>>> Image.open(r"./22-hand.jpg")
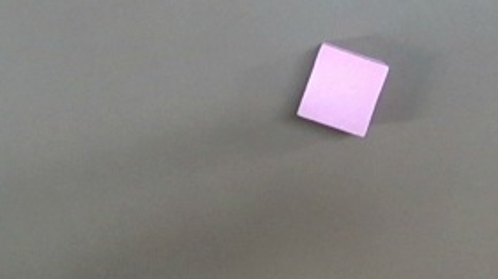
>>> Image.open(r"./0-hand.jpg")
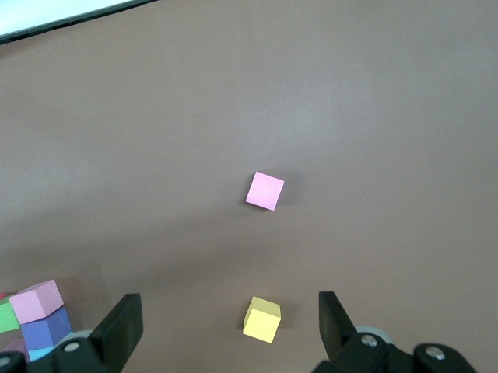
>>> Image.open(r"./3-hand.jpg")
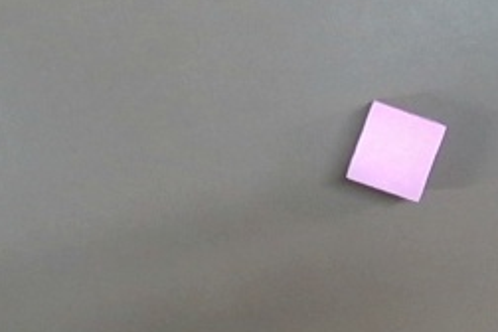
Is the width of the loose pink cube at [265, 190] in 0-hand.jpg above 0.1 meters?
No

